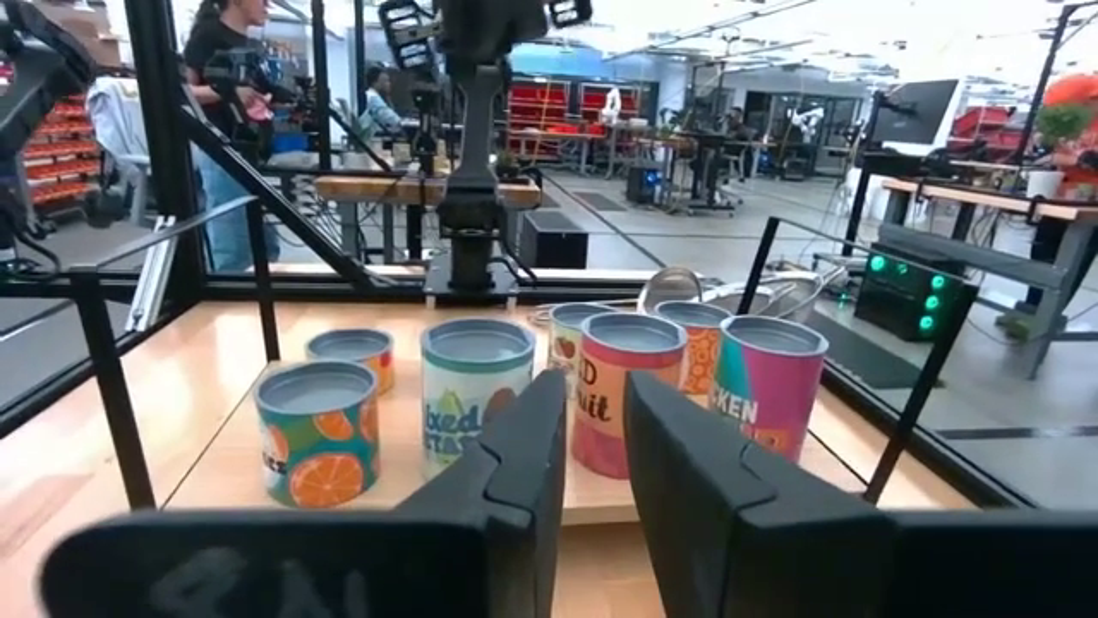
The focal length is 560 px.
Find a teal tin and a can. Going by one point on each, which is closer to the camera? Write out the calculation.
Teal tin: pixel (318, 395), depth ≈ 30.6 cm
Can: pixel (772, 349), depth ≈ 35.6 cm
Compare the depths: 30.6 < 35.6
Closer: teal tin
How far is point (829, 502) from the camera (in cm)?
6.0
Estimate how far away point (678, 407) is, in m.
0.09
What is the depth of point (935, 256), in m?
2.96
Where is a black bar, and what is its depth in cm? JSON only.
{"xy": [105, 357], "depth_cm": 24.0}
